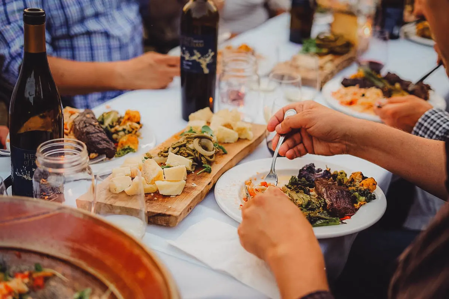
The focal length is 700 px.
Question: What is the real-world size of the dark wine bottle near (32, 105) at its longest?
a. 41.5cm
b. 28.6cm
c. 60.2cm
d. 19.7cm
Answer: b

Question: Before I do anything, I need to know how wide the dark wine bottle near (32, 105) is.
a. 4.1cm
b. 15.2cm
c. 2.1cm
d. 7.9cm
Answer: d

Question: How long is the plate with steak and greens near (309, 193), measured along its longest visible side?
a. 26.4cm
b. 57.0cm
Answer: a

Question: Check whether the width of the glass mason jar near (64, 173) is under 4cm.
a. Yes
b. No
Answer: b

